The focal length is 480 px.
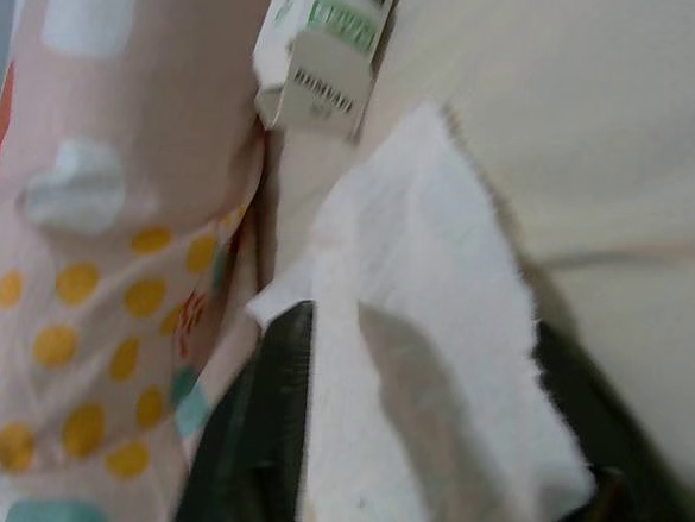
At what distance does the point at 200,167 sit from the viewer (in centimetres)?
20.7

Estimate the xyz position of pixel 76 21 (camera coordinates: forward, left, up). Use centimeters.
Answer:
(19.0, 10.7, 9.4)

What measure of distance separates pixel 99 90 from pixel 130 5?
0.04 m

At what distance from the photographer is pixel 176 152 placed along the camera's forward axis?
200 mm

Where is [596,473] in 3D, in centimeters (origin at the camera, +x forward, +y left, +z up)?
(6.8, -3.6, -3.1)

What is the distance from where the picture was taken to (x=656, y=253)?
81 millimetres

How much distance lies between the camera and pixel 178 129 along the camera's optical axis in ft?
0.66

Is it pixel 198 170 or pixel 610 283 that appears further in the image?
pixel 198 170

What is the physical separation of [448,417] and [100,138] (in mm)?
163

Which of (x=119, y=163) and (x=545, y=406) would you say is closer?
(x=545, y=406)

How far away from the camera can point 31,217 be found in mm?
177

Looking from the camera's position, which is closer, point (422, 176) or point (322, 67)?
point (422, 176)

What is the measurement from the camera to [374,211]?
0.14m

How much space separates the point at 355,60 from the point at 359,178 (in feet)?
0.17

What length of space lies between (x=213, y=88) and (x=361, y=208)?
0.11 meters

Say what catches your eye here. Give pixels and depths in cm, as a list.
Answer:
- tissue (443, 320): 11.4 cm

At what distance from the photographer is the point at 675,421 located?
0.08 metres

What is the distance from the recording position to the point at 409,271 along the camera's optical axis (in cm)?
12.6
